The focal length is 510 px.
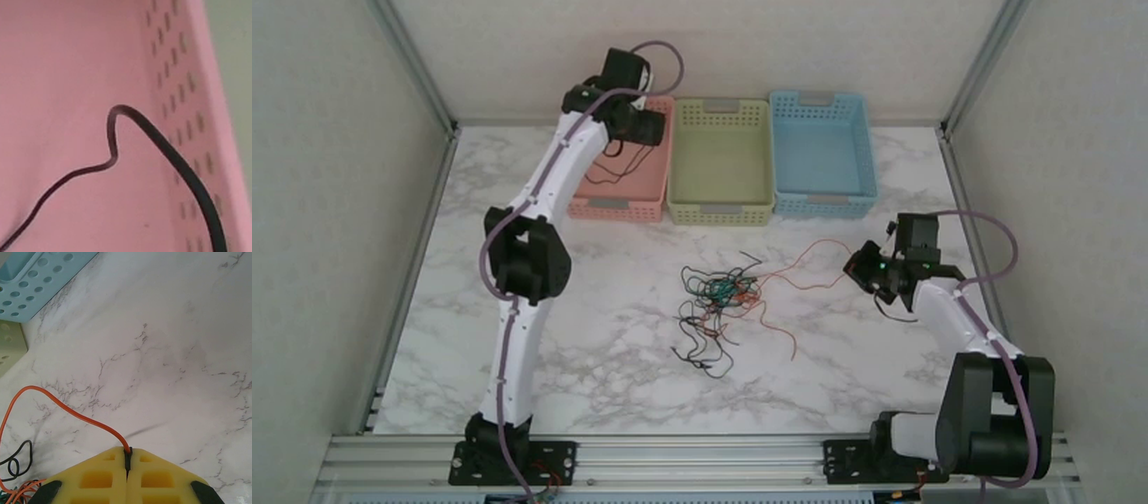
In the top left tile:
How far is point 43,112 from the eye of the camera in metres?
0.25

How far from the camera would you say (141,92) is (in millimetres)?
254

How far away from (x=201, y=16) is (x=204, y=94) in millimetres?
26

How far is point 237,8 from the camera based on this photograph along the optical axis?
0.27 metres

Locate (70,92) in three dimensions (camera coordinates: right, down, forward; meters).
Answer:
(-0.028, -0.017, 0.251)

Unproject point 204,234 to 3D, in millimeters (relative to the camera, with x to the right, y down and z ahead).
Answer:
(30, 42, 201)

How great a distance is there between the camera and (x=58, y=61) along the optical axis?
0.833 feet

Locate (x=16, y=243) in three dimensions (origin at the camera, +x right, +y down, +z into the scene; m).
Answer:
(-0.052, 0.056, 0.236)

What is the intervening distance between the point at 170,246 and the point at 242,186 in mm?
82

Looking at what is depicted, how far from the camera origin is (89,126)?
0.25 m

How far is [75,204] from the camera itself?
0.24 metres

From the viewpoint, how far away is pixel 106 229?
240 millimetres

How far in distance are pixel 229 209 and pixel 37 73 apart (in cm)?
12.4

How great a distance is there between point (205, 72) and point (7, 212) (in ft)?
0.39

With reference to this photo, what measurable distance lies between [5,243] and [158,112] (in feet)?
0.31

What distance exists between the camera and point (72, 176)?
24.3cm

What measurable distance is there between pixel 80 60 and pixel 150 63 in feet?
0.11

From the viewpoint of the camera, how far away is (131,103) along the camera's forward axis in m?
0.25
